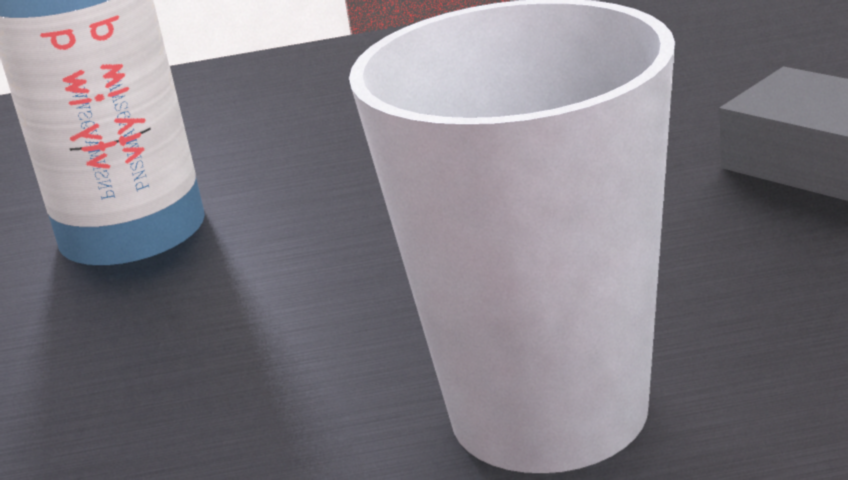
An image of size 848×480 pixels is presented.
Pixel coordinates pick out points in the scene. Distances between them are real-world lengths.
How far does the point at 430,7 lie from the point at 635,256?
1606 mm

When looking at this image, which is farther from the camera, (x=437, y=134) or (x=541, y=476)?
(x=541, y=476)

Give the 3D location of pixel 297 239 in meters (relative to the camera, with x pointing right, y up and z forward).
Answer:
(-0.043, 0.000, 0.451)

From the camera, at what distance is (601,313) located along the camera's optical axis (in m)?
0.302

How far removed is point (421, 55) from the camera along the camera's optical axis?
328 millimetres

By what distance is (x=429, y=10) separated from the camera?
1874 millimetres

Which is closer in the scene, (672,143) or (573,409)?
(573,409)

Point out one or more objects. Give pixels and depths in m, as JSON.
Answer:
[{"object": "cup", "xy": [528, 215], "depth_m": 0.282}]

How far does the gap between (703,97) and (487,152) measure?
25.3 centimetres

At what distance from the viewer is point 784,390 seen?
1.123 feet

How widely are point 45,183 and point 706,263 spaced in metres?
0.218

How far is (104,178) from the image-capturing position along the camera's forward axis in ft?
1.434

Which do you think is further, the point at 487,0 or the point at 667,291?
the point at 487,0

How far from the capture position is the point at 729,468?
0.319 m

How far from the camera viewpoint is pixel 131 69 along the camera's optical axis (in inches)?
16.83

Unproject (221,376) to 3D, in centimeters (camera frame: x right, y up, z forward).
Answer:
(-5.8, -3.9, 38.3)

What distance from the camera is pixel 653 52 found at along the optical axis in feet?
1.000

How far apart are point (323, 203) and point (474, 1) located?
144.5cm
